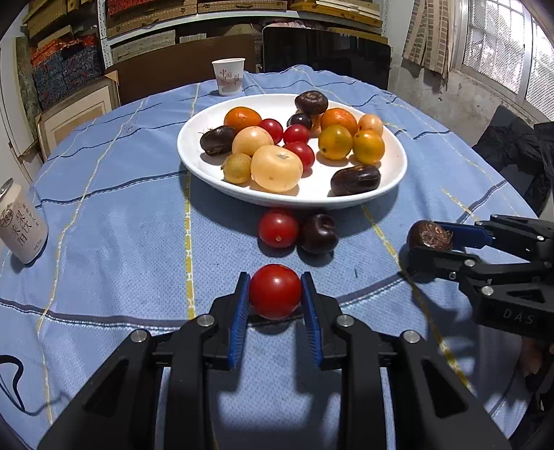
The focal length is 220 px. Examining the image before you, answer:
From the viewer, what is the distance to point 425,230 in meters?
0.136

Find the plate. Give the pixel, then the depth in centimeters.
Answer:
(393,175), 18.6 centimeters

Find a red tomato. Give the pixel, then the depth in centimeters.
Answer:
(275, 291), 10.5 centimeters

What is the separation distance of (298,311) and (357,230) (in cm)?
8.7

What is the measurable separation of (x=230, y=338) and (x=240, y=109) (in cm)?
23.4

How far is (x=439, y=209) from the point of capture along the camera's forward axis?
0.188 metres

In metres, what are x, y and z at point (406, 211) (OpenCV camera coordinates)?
(0.129, -0.014, 0.194)

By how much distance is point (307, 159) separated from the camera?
19.9cm

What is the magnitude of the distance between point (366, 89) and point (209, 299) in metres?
0.592

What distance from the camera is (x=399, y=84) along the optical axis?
127.9 cm

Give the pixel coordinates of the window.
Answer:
(508, 49)

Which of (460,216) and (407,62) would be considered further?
(407,62)

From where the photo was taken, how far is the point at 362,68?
1195mm

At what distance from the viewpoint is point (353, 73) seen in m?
1.213

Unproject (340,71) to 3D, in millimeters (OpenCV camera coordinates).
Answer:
(433, -1031, 1188)

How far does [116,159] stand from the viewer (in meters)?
0.252

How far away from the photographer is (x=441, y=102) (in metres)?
1.021

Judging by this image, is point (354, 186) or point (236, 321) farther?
point (354, 186)

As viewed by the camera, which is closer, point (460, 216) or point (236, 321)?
point (236, 321)
